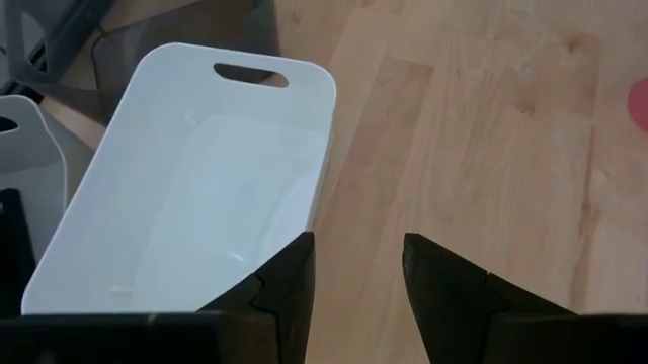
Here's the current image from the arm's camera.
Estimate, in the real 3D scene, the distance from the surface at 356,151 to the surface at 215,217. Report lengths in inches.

Approx. 5 inches

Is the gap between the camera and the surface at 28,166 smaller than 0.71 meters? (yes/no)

Yes

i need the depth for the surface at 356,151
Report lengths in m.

Approx. 0.28 meters

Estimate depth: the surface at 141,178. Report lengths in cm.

Approx. 23 centimeters

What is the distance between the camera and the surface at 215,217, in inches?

Approx. 10 inches

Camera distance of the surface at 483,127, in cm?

Approx. 28 centimeters

